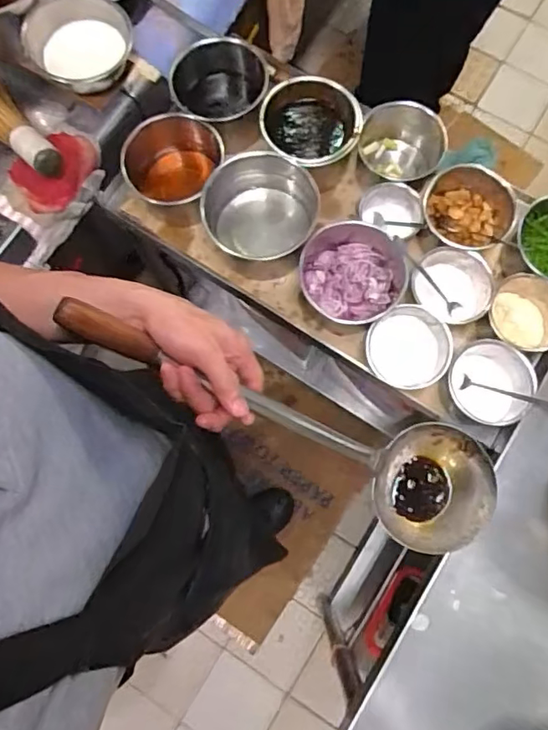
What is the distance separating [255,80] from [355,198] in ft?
0.856

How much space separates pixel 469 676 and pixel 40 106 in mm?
1134

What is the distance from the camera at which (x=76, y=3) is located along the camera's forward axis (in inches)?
33.72

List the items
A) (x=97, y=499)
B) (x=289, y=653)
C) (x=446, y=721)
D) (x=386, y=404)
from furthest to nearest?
(x=289, y=653)
(x=386, y=404)
(x=446, y=721)
(x=97, y=499)

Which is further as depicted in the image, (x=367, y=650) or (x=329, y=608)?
(x=329, y=608)

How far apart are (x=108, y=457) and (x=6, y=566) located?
135 millimetres

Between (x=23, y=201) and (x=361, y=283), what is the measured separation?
0.552 metres

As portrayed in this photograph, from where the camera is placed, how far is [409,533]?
2.104 ft

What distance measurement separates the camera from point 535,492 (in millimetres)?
749

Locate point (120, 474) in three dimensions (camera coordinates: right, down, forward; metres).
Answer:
(-0.112, 0.080, 0.408)

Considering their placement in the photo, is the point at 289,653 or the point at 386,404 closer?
the point at 386,404

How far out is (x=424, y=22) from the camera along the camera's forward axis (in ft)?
3.961

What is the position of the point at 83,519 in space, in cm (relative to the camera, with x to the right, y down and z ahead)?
(-11.6, 9.4, 34.0)

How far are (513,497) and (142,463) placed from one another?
0.532 m

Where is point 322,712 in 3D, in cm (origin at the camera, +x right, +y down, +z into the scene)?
(12.5, 88.3, 144.0)

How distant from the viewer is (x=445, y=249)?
2.676ft

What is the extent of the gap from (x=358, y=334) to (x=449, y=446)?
271 millimetres

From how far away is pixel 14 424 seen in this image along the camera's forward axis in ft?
1.021

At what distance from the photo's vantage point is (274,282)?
35.00 inches

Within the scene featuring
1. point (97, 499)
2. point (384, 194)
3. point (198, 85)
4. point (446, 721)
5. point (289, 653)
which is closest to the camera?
point (97, 499)

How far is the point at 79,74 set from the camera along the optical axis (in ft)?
2.811

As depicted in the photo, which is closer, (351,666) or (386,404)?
(351,666)

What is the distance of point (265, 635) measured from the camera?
4.760ft
